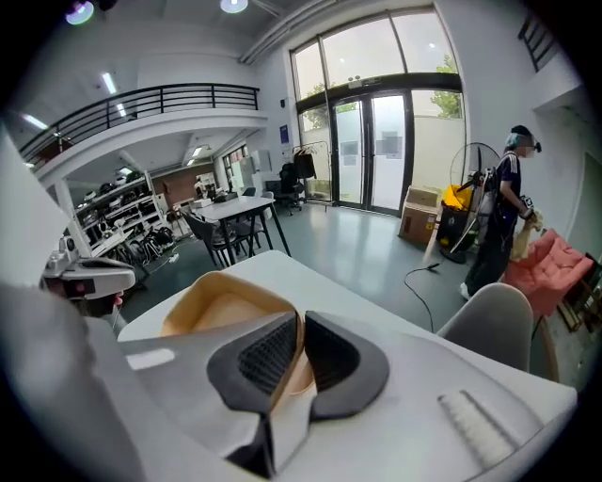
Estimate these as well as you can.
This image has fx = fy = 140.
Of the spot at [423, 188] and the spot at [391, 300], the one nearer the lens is the spot at [391, 300].
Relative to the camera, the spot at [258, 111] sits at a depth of 10 feet.
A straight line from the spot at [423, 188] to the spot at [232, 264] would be 10 feet long.
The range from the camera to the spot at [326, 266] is 5 feet.
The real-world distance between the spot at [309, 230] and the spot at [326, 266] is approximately 3 feet.
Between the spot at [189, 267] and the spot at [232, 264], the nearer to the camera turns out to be the spot at [232, 264].
